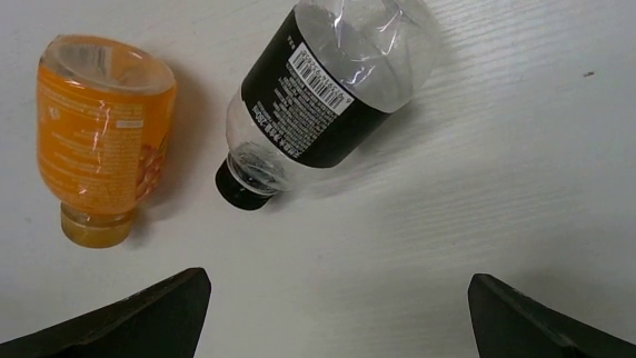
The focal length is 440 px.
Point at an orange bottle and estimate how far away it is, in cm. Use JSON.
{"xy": [103, 130], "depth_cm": 21.3}
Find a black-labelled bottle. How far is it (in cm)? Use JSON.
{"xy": [317, 86], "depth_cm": 17.2}
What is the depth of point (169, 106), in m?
0.234
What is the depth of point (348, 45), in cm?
16.4
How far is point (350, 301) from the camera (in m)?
0.260
